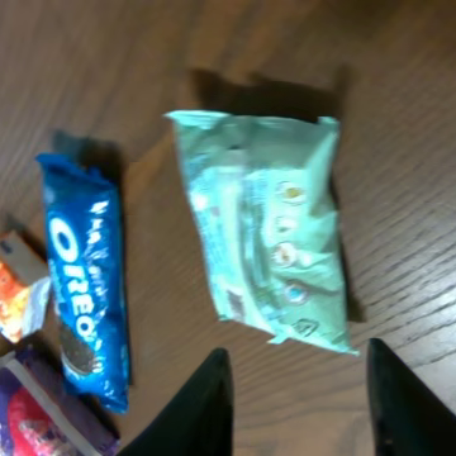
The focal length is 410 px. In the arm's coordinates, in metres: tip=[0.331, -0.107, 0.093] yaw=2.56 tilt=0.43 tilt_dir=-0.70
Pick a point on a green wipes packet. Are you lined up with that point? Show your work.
Green wipes packet: pixel (256, 160)
Where the gripper would land: (388, 224)
Gap right in the image: about -0.045 m
Gap up in the image: about 0.032 m
Image right, in the arm's axes = (cos(yaw), sin(yaw)) = (cos(2.56), sin(2.56)) = (-0.836, 0.549)
Image up, in the arm's axes = (-sin(yaw), cos(yaw)) = (-0.549, -0.836)
Move = gap right * image right + gap up * image up = -0.045 * (-0.836, 0.549) + 0.032 * (-0.549, -0.836) = (0.020, -0.051) m
New position = tip + move = (0.331, -0.107) + (0.020, -0.051) = (0.351, -0.158) m
Length of the move = sqrt(0.020^2 + (-0.051)^2) = 0.055 m
Lined up (within 0.02 m)? 0.055 >= 0.02, so no
